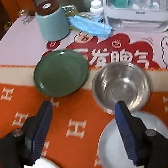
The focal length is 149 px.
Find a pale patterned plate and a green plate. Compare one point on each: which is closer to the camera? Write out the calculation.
Pale patterned plate: at (114, 151), depth ≈ 30.8 cm
Green plate: at (60, 76), depth ≈ 46.6 cm
Compare the depths: 30.8 < 46.6
Closer to the camera: pale patterned plate
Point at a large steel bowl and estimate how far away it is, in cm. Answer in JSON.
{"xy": [120, 86], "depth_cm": 41.7}
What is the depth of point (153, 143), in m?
0.07
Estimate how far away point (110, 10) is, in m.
0.47
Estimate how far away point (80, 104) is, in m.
0.41
